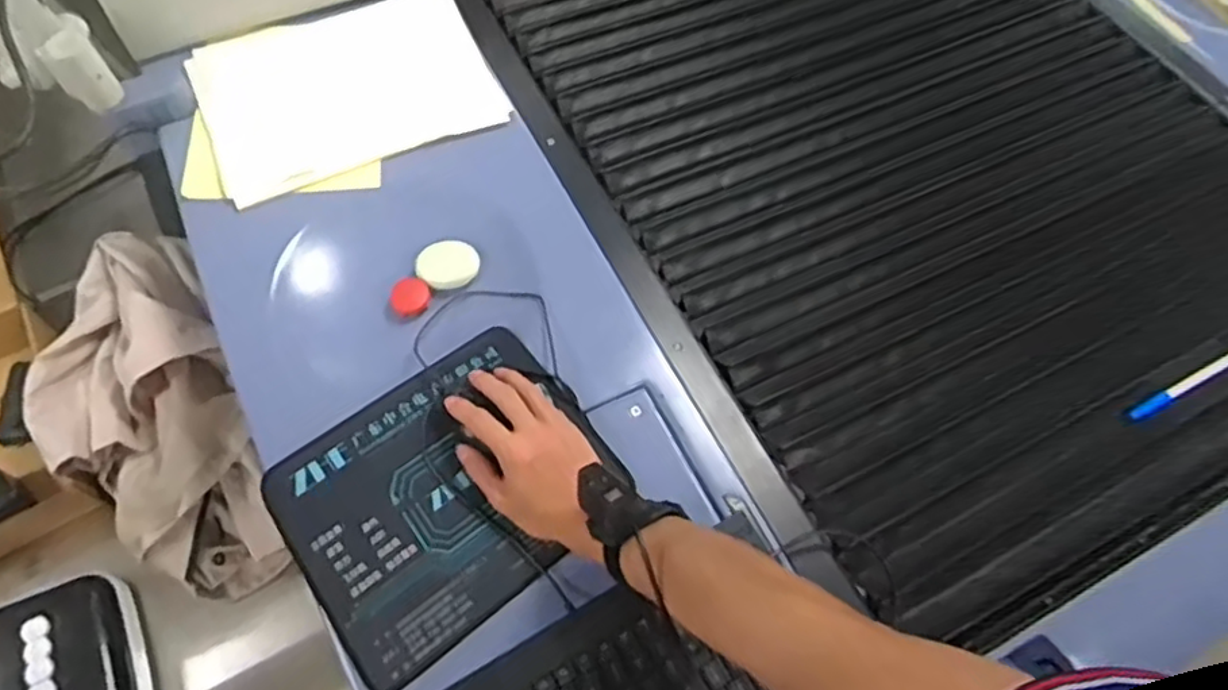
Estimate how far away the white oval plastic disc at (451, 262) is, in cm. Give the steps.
Edge pixels: (414, 265), (481, 265)
True size: about 6.8 cm
Size in pixels = 481 - 414 = 67 px
Focal length: about 770 px
Distance = focal length * true size / size in pixels = 770 * 6.8 / 67 = 78.1 cm
